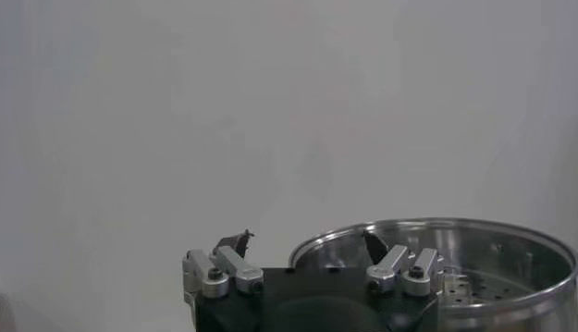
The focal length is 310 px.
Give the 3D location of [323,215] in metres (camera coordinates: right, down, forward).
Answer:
(0.076, 0.110, 0.670)

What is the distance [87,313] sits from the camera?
25.39 inches

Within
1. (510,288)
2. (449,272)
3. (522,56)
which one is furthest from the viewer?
(522,56)

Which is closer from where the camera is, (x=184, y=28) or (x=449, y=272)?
(x=449, y=272)

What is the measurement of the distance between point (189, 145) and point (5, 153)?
35.6cm

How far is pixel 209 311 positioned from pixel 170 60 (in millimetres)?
581

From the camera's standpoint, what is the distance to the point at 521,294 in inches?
13.90

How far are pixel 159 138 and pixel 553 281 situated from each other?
64.9cm

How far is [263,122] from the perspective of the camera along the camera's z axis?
0.64 metres

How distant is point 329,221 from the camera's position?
0.67 metres

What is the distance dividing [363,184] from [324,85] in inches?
9.08

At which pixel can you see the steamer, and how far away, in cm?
(474,259), 41.2 cm

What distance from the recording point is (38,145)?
0.60 metres

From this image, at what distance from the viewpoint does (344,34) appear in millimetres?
633

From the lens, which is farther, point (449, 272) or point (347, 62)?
point (347, 62)

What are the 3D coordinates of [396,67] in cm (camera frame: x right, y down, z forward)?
(23.0, -21.2, 64.9)

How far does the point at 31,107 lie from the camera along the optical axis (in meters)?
0.60

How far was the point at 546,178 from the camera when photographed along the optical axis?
2.340 feet
